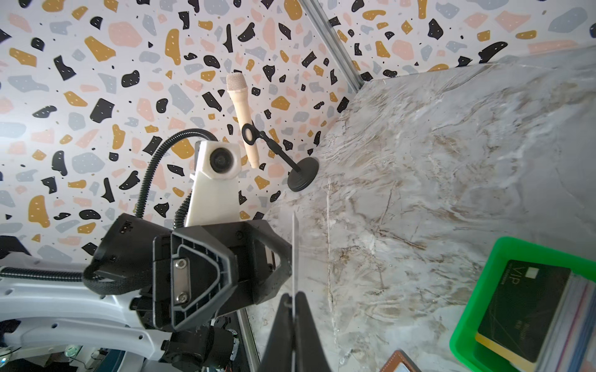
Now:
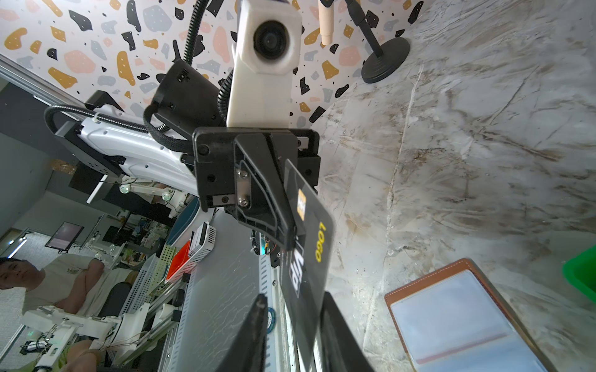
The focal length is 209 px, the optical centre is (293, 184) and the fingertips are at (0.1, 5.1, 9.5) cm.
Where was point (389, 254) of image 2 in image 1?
[341, 364]
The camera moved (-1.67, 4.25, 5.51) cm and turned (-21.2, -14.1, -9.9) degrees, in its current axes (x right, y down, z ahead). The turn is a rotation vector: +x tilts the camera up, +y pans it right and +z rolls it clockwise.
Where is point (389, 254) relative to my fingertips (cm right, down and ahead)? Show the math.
Match in image 1: (341, 364)
Lens distortion: small, but non-square pixels can throw off triangulation
Depth ≈ 29.3 cm
Right of the camera ≈ 13.4 cm
Down from the camera ≈ 9.2 cm
Offset = (right, down, depth) - fingertips = (13.4, 9.2, 29.3) - (0.1, 5.1, 9.5) = (13.3, 4.1, 19.8) cm
Between the fingers? no
